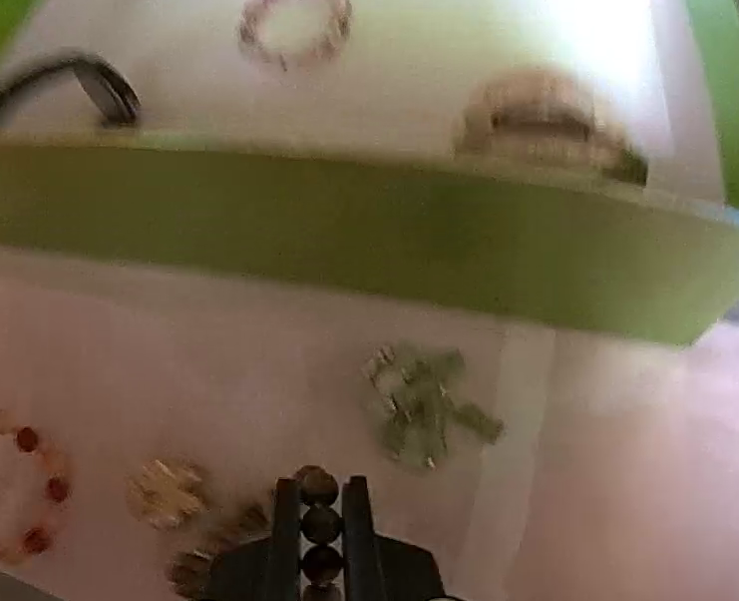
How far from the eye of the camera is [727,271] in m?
0.14

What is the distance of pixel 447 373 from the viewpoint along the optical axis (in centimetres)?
17.5

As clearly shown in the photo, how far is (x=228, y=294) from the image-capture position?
0.20 metres

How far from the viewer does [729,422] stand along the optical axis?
0.17 metres

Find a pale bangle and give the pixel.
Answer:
(531,116)

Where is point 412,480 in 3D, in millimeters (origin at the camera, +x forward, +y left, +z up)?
(168, -13, -51)

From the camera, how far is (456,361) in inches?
6.90

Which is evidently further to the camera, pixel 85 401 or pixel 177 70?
pixel 177 70

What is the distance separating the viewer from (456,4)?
0.829 ft

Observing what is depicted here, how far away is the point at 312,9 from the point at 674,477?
0.24 meters

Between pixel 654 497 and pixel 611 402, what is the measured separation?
3.2 cm

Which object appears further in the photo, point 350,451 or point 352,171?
point 350,451

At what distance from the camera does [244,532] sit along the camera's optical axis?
0.16m

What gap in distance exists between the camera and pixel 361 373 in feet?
0.60

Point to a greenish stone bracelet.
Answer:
(431, 415)

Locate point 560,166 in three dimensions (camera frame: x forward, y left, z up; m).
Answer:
(0.158, -0.052, 0.036)

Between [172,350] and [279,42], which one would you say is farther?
[279,42]

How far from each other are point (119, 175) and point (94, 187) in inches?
0.56

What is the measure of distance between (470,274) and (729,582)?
0.403 ft
